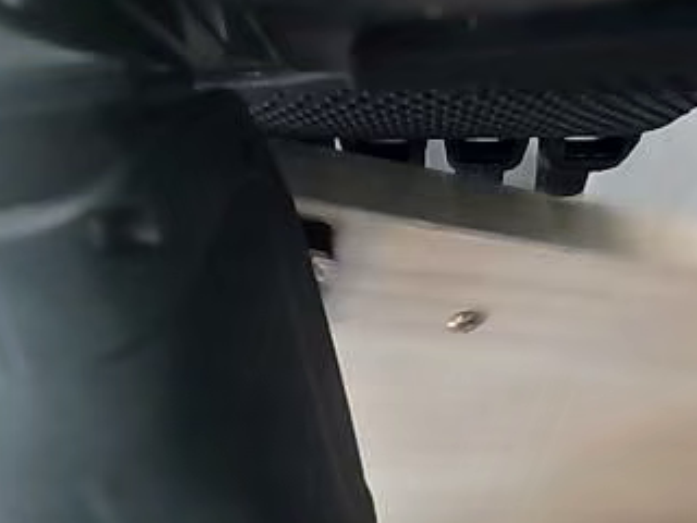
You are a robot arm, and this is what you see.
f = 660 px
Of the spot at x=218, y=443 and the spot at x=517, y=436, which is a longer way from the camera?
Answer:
The spot at x=517, y=436
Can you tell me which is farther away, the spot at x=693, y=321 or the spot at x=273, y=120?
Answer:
The spot at x=693, y=321
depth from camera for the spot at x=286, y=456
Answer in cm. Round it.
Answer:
~7 cm
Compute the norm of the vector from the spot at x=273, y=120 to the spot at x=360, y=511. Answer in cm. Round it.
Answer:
~5 cm
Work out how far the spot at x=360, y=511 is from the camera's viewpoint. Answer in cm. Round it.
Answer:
~8 cm
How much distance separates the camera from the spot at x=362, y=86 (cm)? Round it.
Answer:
~6 cm
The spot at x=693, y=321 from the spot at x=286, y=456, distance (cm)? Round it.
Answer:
~10 cm
